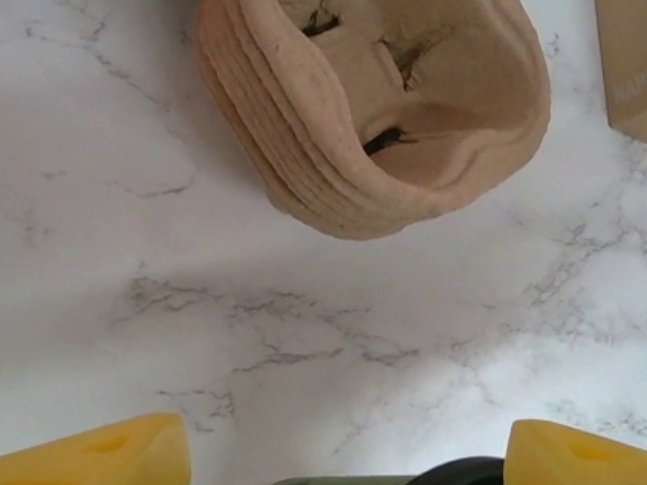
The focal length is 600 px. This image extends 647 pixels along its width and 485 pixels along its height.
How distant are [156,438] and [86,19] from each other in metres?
0.187

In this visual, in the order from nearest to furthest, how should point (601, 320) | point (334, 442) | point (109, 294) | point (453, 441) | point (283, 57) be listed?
point (283, 57)
point (109, 294)
point (334, 442)
point (453, 441)
point (601, 320)

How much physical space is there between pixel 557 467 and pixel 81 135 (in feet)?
0.622

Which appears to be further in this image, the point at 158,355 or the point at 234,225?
the point at 234,225

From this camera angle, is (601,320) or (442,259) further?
(601,320)

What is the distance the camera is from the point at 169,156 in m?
0.225

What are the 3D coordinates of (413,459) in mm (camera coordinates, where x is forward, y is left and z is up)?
(247, -38, -91)

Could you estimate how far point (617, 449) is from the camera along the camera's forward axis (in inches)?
3.04

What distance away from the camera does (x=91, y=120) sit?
0.699 feet

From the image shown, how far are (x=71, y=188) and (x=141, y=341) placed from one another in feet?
0.186

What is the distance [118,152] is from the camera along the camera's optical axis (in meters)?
0.215

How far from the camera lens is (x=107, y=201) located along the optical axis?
210 mm

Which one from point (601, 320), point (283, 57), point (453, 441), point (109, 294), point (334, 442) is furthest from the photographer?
point (601, 320)

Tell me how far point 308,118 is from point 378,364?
0.125 metres

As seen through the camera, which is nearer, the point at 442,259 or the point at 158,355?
the point at 158,355

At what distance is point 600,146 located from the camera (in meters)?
0.370

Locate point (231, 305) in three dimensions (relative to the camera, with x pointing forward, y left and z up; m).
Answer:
(0.224, 0.034, -0.023)

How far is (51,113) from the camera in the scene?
0.679 feet

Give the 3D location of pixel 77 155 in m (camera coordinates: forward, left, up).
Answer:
(0.208, 0.084, 0.030)

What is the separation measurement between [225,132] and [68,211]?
0.068 m

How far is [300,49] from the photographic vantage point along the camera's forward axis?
163 millimetres

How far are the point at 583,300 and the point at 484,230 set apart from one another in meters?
0.080

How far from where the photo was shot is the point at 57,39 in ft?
0.702
